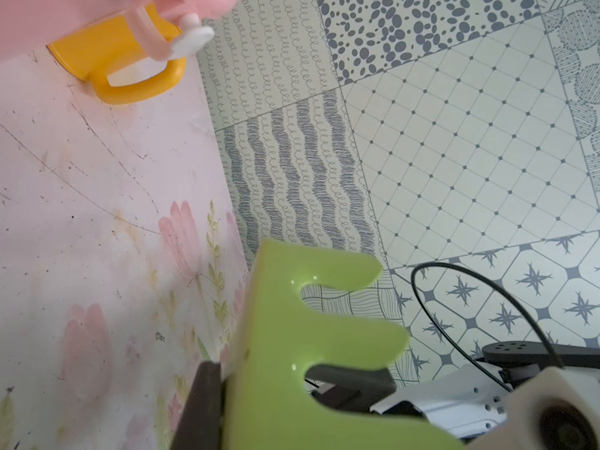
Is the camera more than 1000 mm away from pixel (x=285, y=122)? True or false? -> False
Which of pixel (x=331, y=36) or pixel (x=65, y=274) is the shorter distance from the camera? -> Pixel (x=65, y=274)
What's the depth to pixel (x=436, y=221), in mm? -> ~723 mm
